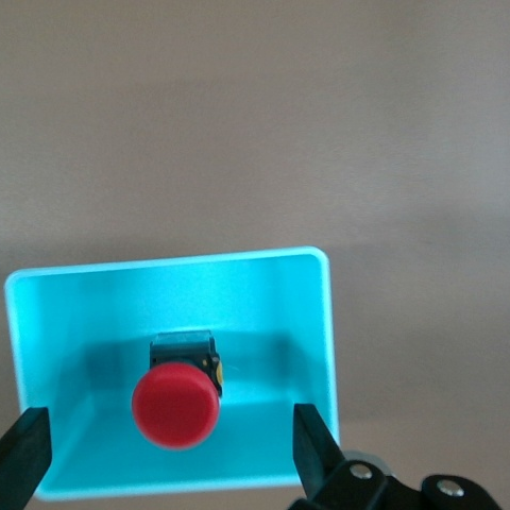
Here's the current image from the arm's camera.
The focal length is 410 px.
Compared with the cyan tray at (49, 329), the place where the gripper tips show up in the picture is lower.
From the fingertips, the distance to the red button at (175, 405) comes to 0.8 centimetres.
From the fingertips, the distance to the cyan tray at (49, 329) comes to 8.7 centimetres.
